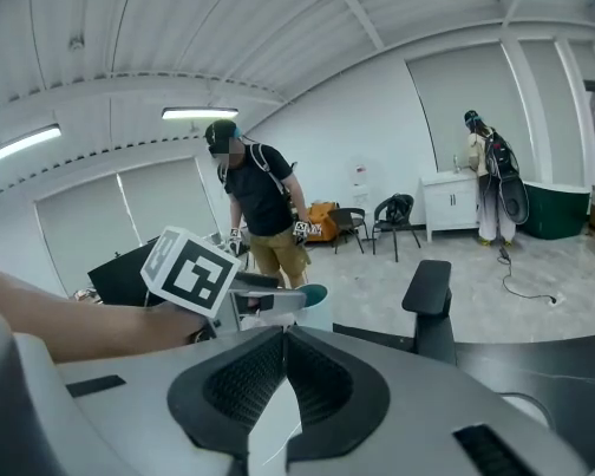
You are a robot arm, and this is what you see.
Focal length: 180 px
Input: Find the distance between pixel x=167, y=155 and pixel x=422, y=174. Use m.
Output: 4.31m
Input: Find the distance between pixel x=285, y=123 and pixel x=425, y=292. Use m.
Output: 3.48m
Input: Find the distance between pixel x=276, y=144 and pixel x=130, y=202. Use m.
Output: 2.94m
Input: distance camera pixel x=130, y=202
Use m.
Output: 2.46m
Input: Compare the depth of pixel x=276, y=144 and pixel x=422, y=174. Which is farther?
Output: pixel x=276, y=144
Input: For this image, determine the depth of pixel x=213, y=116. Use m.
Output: 1.99m
